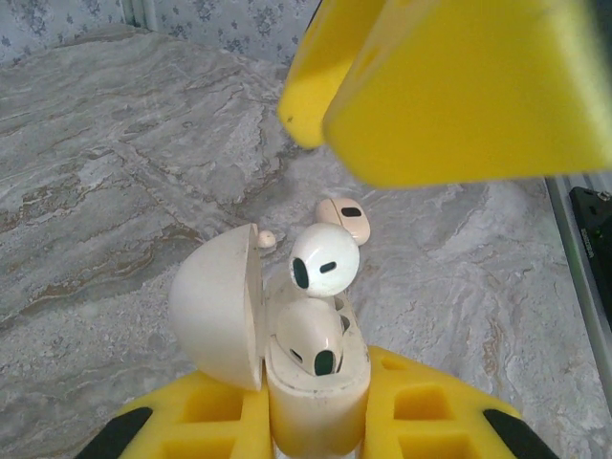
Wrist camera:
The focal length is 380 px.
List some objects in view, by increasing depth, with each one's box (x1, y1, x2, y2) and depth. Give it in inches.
white wireless earbud: [276, 298, 343, 376], 2.7 in
white wireless earbud: [290, 223, 360, 297], 2.9 in

